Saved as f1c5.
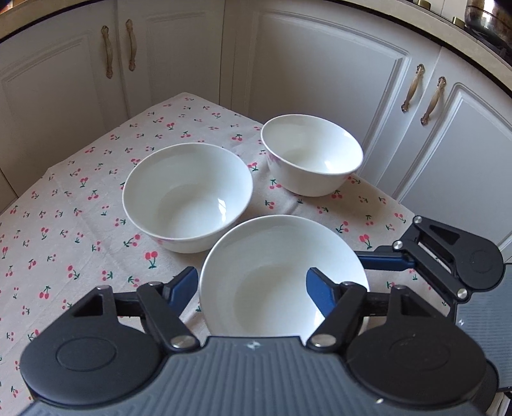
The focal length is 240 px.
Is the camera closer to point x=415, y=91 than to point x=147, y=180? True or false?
False
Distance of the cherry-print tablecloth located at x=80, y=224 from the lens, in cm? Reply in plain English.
About 21.0 cm from the camera.
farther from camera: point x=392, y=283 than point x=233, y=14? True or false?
False
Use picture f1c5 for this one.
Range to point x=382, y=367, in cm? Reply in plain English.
Estimated at 4.5 cm.
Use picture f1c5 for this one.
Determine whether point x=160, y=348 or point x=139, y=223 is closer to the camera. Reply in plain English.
Point x=160, y=348 sits closer.
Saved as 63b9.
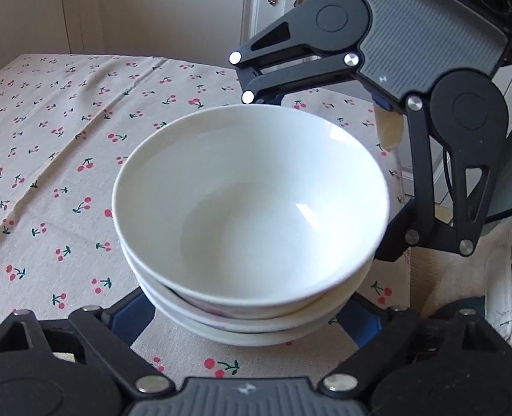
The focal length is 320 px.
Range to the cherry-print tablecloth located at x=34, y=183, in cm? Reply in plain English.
Estimated at 22.1 cm.
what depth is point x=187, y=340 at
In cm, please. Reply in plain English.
The camera is 16.5 cm from point x=187, y=340.
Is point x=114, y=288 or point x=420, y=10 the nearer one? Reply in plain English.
Point x=420, y=10 is nearer.
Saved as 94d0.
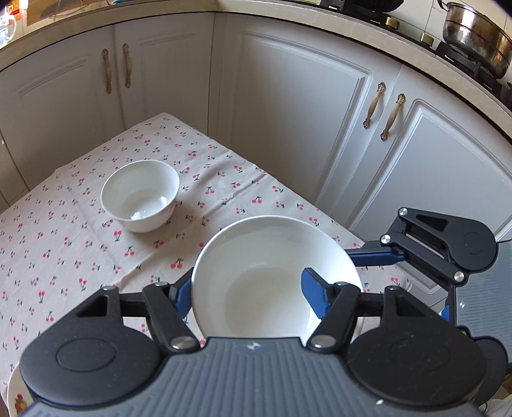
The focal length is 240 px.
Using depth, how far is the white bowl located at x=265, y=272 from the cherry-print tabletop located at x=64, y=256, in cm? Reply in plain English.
~29.3 cm
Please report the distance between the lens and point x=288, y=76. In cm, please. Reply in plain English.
About 64.0 cm from the camera.
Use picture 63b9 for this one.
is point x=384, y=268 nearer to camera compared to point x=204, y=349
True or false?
False
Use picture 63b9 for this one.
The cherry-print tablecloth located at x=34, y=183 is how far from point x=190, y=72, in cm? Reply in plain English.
That's roughly 22.5 cm.
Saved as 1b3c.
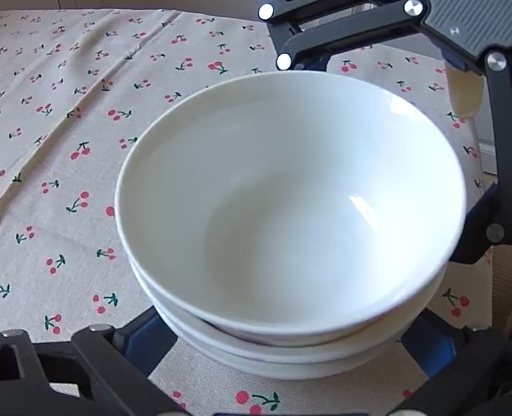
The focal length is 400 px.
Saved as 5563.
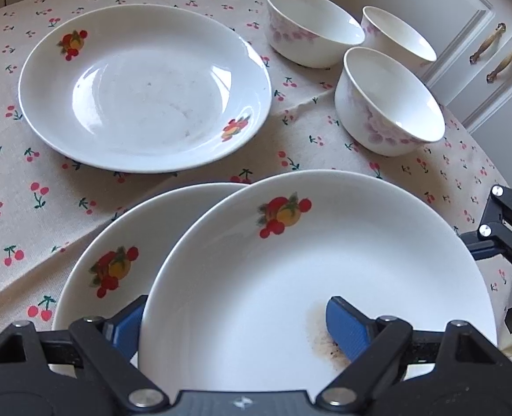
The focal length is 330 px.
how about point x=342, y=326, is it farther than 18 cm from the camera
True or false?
False
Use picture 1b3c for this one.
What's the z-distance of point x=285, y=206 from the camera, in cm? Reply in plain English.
Looks like 16.3 cm.
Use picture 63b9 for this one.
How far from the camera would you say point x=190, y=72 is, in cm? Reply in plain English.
That's 35.8 cm.
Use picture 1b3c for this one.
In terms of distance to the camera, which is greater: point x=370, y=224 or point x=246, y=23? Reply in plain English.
The more distant is point x=246, y=23.
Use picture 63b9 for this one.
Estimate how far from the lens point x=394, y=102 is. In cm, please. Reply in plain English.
The camera is 13.9 cm from point x=394, y=102.
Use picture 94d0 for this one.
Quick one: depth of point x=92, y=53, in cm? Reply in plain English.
It's about 41.6 cm away.
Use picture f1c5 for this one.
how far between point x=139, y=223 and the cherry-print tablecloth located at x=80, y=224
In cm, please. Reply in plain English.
About 9.8 cm apart.
